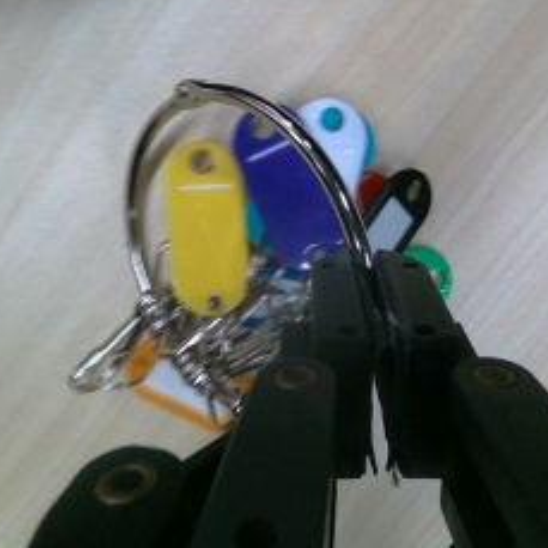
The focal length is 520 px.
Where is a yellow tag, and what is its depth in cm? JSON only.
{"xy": [204, 187], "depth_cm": 13.7}
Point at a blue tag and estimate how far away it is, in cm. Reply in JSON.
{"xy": [285, 190], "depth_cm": 13.3}
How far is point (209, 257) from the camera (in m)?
0.142
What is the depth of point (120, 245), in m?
0.153
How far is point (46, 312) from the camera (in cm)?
15.5
